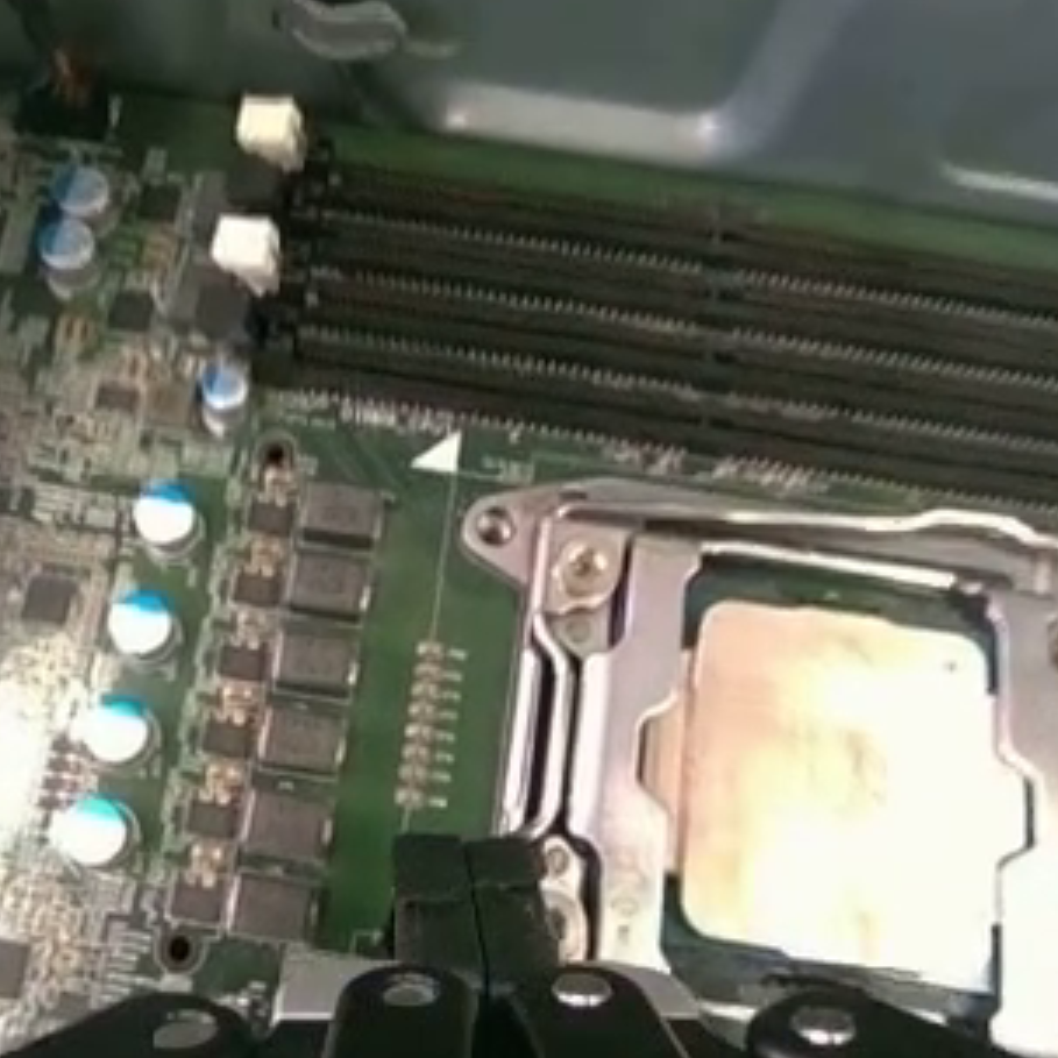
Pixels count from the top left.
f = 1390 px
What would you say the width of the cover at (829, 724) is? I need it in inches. 1.9 inches
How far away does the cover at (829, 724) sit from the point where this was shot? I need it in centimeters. 17.8 centimeters
